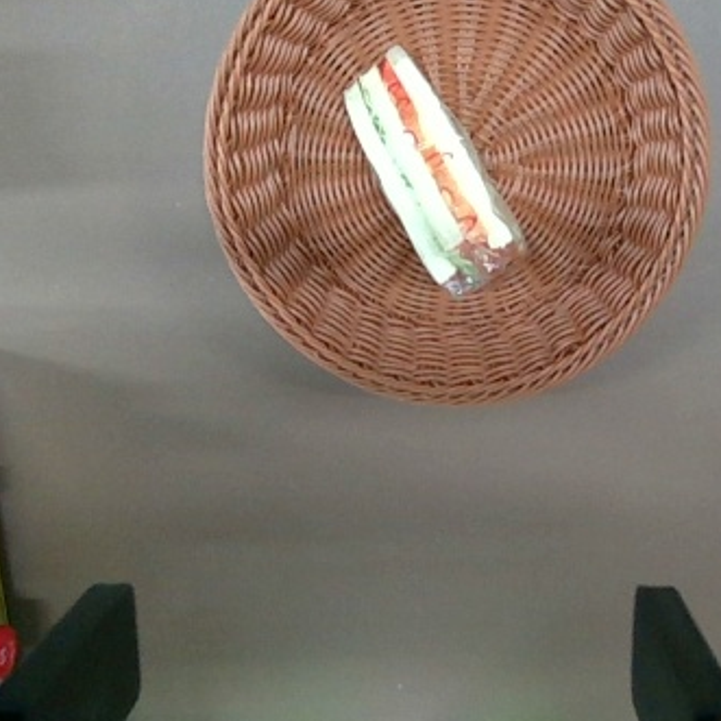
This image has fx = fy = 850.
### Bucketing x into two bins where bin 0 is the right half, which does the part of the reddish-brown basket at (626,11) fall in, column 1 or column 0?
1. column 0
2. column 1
1

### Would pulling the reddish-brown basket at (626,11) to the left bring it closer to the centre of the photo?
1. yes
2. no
1

